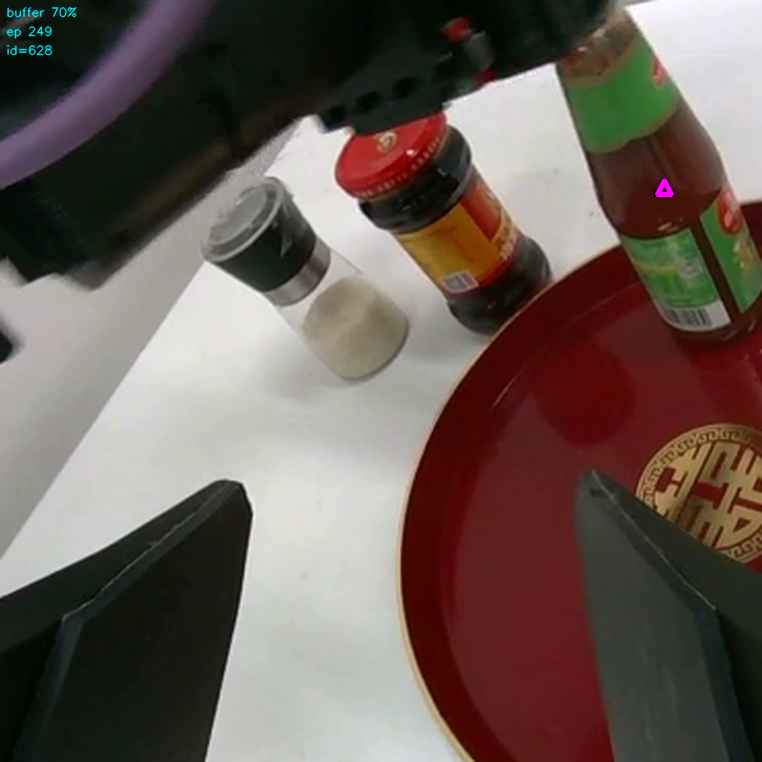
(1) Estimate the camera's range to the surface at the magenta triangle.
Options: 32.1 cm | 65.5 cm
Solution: 32.1 cm
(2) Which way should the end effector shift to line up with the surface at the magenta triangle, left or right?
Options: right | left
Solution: right
